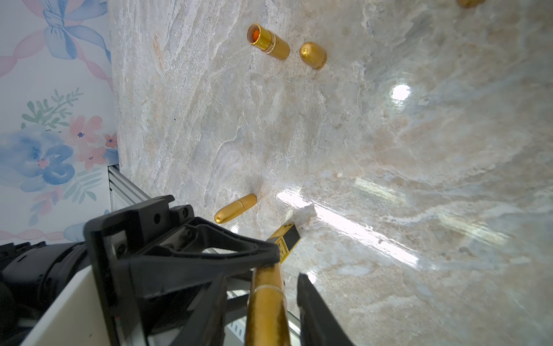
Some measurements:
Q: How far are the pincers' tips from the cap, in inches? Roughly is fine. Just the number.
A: 7
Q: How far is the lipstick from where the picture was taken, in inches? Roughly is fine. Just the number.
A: 3
